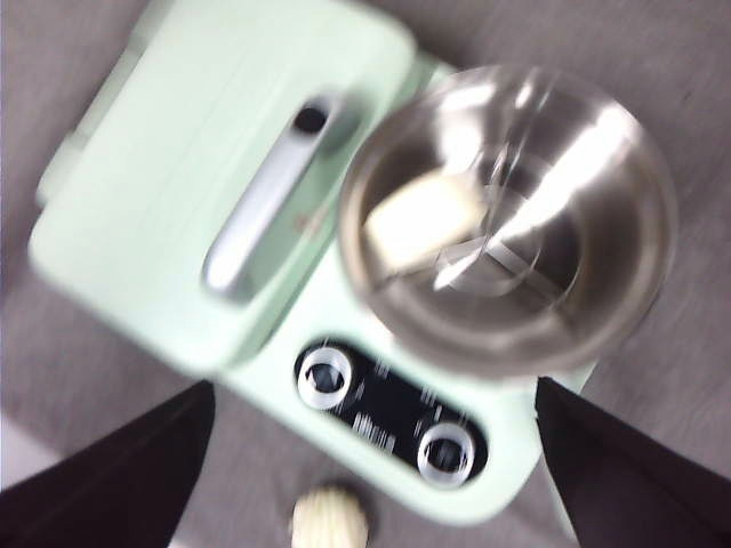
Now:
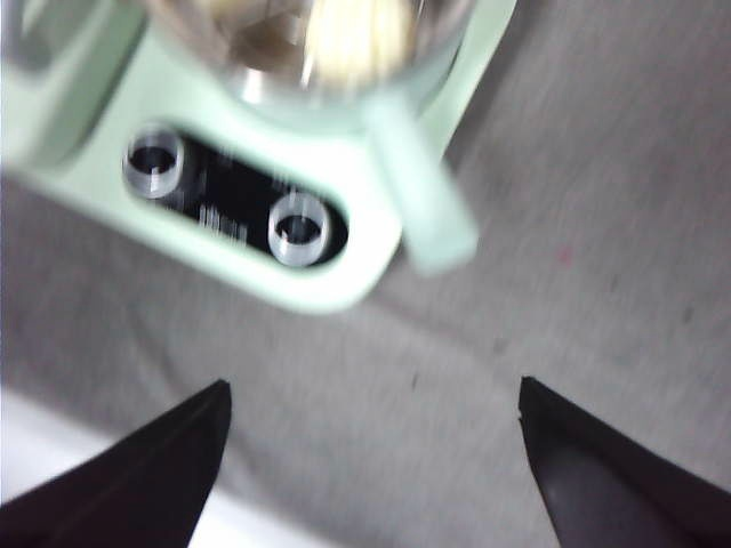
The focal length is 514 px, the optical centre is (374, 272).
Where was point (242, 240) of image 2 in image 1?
[389, 449]
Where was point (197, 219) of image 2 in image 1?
[350, 425]
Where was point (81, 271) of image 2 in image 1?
[234, 432]
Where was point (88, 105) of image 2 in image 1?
[272, 320]
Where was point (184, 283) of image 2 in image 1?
[321, 455]
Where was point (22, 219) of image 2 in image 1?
[189, 380]
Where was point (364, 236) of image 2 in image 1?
[502, 459]
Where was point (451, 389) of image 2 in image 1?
out of view
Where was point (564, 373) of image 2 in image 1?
out of view
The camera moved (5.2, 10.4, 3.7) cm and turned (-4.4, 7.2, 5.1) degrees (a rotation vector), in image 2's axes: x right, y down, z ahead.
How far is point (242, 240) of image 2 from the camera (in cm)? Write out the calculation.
In image 1: (389, 449)
Lens distortion: small
Without the rotation = (389, 449) rotated by (4.4, -7.2, -5.1) degrees = (338, 407)
Shift in y = 407 - 240 = 167 px
Pixels from centre = 407 - 272 = 135 px
Depth = (focal length × move down - pixels from centre × move ahead) / shift = (514 × 10.4 - 135 × 3.7) / 167 = (5345.6 - 499.5) / 167 = 4846.1 / 167 = 29.0 cm
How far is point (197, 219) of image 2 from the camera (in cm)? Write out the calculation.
In image 1: (350, 425)
Lens distortion: small
Without the rotation = (350, 425) rotated by (4.4, -7.2, -5.1) degrees = (298, 389)
Shift in y = 389 - 219 = 170 px
Pixels from centre = 389 - 272 = 117 px
Depth = (focal length × move down - pixels from centre × move ahead) / shift = (514 × 10.4 - 117 × 3.7) / 170 = (5345.6 - 432.9) / 170 = 4912.7 / 170 = 28.9 cm
